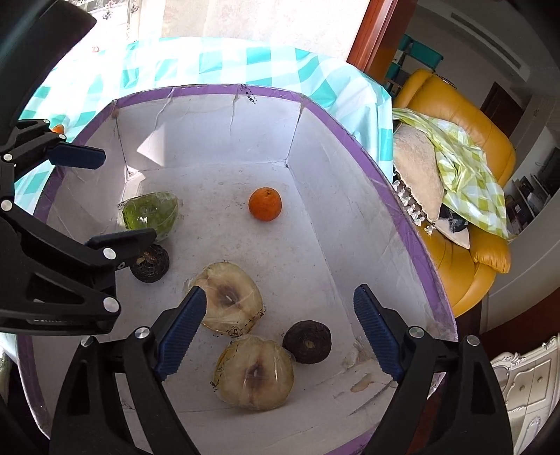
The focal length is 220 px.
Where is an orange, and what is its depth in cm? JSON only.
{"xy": [265, 203], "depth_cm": 22.8}
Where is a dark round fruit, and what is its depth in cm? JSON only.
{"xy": [308, 338], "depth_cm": 16.2}
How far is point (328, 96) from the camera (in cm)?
27.0
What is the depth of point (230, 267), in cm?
17.5
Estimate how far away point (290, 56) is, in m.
0.368
